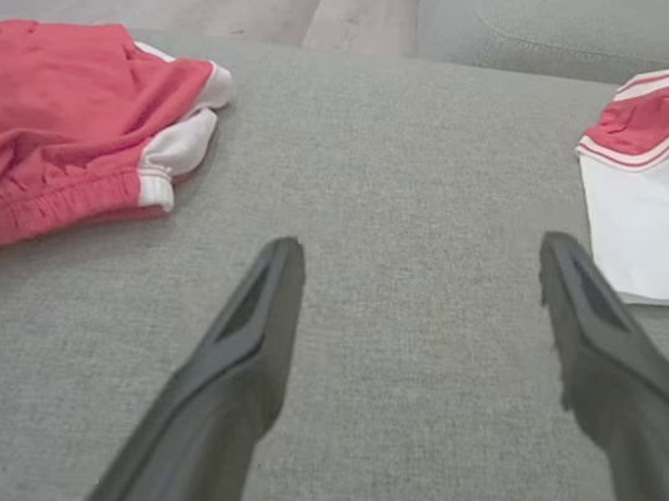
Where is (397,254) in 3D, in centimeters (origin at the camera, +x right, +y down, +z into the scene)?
(2.8, 0.2, 26.7)

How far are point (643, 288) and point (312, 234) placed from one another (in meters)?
0.145

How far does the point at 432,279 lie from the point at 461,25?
55.6 centimetres

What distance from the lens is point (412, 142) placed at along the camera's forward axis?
0.340m

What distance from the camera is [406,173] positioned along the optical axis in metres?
0.315

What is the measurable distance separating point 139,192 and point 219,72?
4.67 inches

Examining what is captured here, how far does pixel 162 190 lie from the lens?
0.270 metres

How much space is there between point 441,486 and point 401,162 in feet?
0.577

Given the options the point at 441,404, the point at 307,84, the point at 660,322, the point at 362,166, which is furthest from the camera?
the point at 307,84

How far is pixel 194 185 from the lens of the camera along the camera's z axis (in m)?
0.302

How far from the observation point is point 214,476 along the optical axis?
71 millimetres

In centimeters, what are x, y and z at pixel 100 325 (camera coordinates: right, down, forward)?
(-8.4, 2.7, 23.7)

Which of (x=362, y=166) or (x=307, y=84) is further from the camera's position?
(x=307, y=84)

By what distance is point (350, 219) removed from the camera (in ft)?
0.930

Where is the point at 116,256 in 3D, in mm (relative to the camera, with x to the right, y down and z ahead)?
(-88, 2, 262)

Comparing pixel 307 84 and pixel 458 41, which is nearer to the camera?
pixel 307 84

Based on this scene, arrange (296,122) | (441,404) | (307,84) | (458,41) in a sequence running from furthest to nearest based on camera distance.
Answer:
(458,41), (307,84), (296,122), (441,404)

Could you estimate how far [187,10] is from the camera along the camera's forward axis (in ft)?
4.991

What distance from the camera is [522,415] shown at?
21.1 cm

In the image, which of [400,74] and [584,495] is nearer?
[584,495]

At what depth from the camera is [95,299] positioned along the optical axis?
0.805 feet

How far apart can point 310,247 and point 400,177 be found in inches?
2.83
